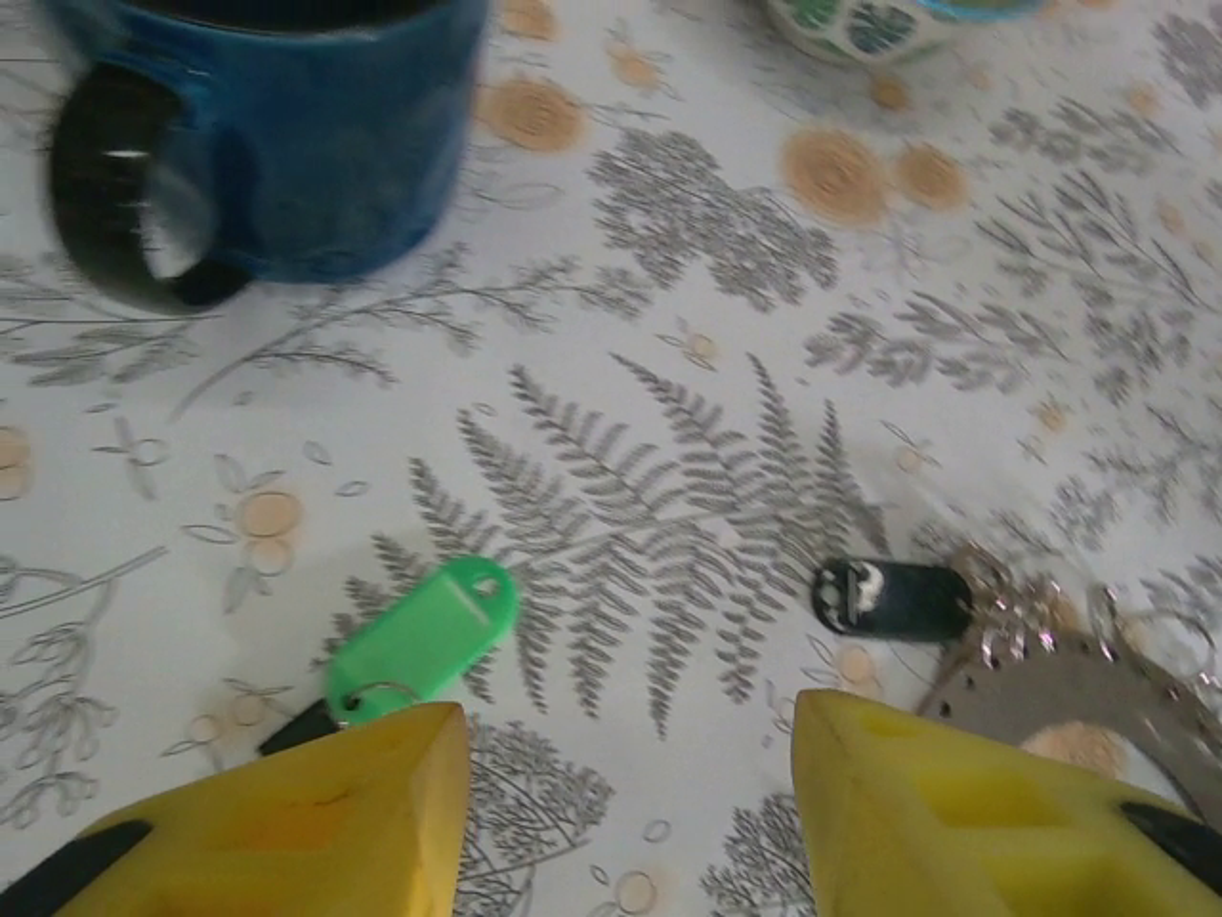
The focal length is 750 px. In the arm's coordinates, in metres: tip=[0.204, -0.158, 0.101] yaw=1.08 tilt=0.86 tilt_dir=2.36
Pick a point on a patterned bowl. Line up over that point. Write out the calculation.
Patterned bowl: pixel (871, 33)
Where the gripper would land: (512, 737)
Offset right in the image ≈ 0.101 m
Offset up in the image ≈ 0.209 m
Image right, in the arm's axes = (cos(yaw), sin(yaw)) = (cos(1.08), sin(1.08)) = (0.471, 0.882)
Image up, in the arm's axes = (-sin(yaw), cos(yaw)) = (-0.882, 0.471)
Move = offset right * image right + offset up * image up = 0.101 * (0.471, 0.882) + 0.209 * (-0.882, 0.471) = (-0.137, 0.188) m
Goal = tip + move = (0.204, -0.158) + (-0.137, 0.188) = (0.067, 0.030) m
Length of the move = sqrt((-0.137)^2 + 0.188^2) = 0.233 m
Lined up before the move (within 0.02 m)? 0.233 >= 0.02, so no
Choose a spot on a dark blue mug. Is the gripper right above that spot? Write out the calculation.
Dark blue mug: pixel (302, 123)
Where the gripper would land: (512, 737)
Offset right in the image ≈ -0.053 m
Offset up in the image ≈ 0.104 m
Image right, in the arm's axes = (cos(yaw), sin(yaw)) = (cos(1.08), sin(1.08)) = (0.471, 0.882)
Image up, in the arm's axes = (-sin(yaw), cos(yaw)) = (-0.882, 0.471)
Move = offset right * image right + offset up * image up = -0.053 * (0.471, 0.882) + 0.104 * (-0.882, 0.471) = (-0.117, 0.002) m
Goal = tip + move = (0.204, -0.158) + (-0.117, 0.002) = (0.087, -0.156) m
Length of the move = sqrt((-0.117)^2 + 0.002^2) = 0.117 m
Lined up (within 0.02 m)? 0.117 >= 0.02, so no
